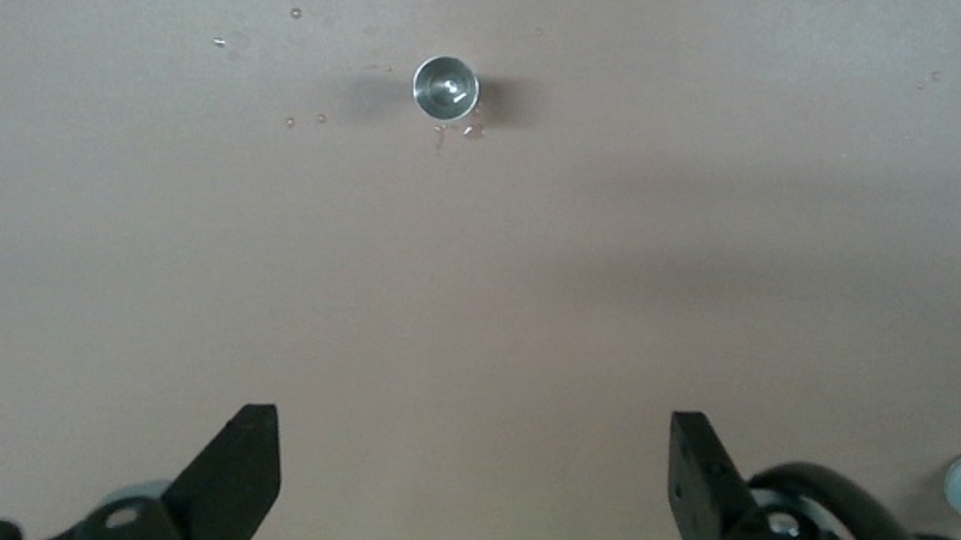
How far ahead along the tool axis is the grey metal jigger from the TCP in mm? About 341 mm
Left or right: which way must the jaws travel to line up with the grey metal jigger? Left
